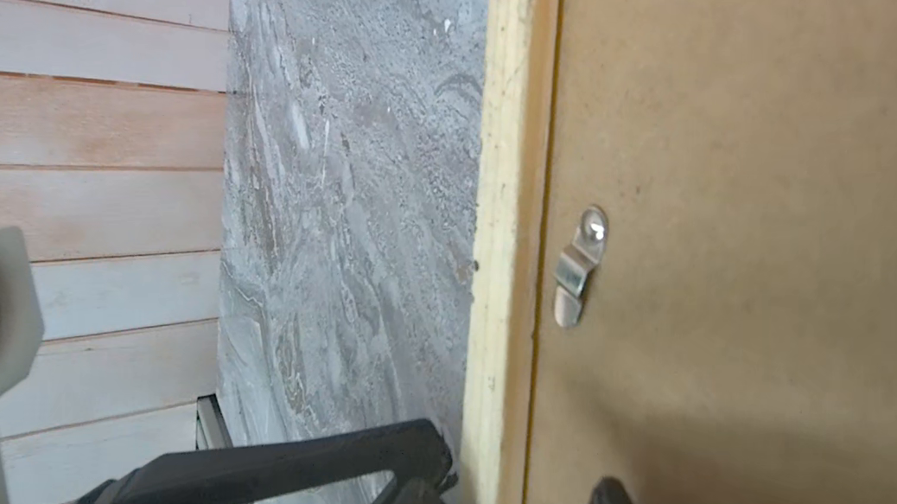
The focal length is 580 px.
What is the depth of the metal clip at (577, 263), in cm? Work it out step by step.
Real span ≈ 2.4 cm
Edge pixels: (557, 322), (598, 206)
Span in the image = √((598 − 557)² + (322 − 206)²) = 123 px
Distance = focal length × real span ÷ span in the image = 580 × 2.4 ÷ 123 = 11.3 cm
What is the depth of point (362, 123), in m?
0.228
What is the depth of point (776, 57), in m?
0.079
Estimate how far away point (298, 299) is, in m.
0.298
